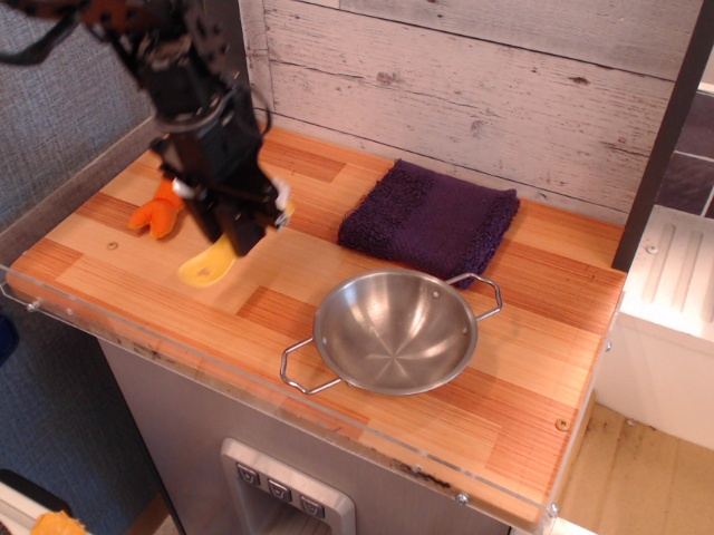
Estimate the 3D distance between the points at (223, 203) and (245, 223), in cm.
2.0
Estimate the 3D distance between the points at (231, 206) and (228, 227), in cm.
2.3
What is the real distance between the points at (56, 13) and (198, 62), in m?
0.08
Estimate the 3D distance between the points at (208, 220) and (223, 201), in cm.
3.7
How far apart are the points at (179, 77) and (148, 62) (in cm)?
1.6
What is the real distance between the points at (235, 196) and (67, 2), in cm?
17.0
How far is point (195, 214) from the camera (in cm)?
44.2
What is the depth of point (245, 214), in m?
0.42
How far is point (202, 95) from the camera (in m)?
0.36
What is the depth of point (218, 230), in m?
0.46
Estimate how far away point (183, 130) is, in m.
0.37
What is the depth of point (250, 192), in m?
0.39
